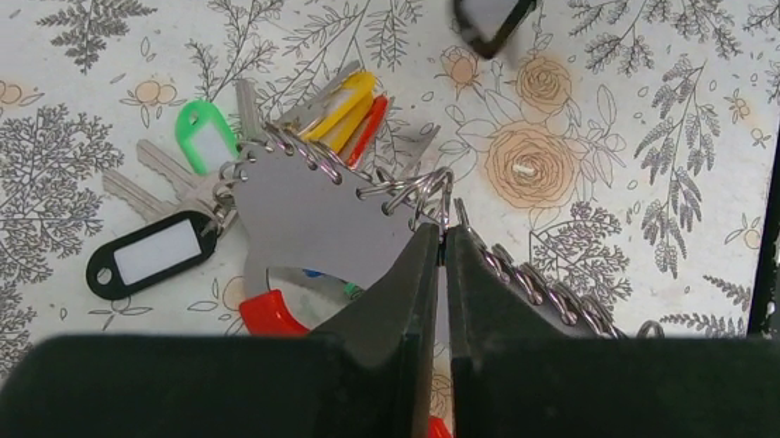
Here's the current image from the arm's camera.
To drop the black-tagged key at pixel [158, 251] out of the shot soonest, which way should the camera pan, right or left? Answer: Right
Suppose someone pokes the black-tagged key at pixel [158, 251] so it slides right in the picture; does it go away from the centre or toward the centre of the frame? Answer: Toward the centre
